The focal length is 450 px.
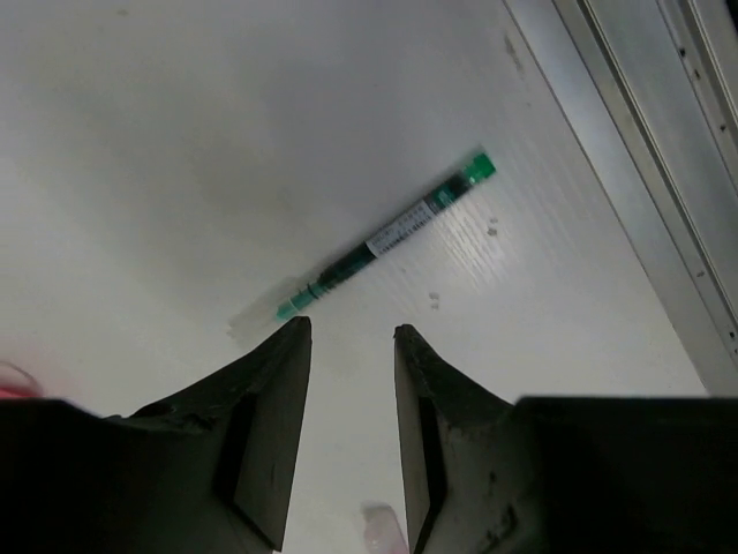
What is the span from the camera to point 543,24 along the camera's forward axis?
156 mm

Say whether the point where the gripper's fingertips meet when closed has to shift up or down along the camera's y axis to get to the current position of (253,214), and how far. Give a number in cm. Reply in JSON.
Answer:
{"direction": "up", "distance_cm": 4.5}

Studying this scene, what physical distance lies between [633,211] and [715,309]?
67mm

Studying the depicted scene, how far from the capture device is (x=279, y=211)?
0.191m

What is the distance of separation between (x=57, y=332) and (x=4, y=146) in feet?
0.302

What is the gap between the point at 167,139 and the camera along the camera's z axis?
0.178m

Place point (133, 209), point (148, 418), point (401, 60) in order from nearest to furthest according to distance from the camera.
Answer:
1. point (148, 418)
2. point (401, 60)
3. point (133, 209)

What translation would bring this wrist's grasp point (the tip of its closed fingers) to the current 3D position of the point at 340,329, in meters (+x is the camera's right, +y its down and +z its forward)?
(-0.007, 0.006, 0.067)

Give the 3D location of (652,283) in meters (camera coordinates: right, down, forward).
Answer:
(0.126, 0.001, 0.199)

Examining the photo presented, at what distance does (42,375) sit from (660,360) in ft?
1.039

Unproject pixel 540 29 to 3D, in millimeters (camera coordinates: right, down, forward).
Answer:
(60, -88, 156)

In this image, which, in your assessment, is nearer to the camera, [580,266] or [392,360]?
[580,266]

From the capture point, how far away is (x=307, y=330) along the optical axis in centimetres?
15.1

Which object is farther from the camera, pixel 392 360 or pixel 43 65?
pixel 392 360

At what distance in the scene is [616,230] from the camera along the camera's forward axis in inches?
7.42

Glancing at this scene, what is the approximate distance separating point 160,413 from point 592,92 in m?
0.173

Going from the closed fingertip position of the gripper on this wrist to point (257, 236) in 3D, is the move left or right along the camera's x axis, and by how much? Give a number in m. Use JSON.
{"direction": "left", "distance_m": 0.042}

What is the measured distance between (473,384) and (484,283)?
11.5 centimetres

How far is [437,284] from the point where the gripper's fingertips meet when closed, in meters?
0.067

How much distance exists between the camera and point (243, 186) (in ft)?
0.611

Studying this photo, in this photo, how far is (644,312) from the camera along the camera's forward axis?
0.206 meters

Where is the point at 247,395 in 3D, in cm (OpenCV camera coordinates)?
(-2.3, 2.1, 8.5)

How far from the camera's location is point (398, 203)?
0.187m

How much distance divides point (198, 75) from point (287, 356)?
0.117 metres

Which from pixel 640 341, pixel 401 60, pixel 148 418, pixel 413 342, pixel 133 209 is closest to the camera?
pixel 148 418

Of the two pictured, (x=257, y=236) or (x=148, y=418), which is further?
(x=257, y=236)

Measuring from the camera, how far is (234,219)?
193 mm
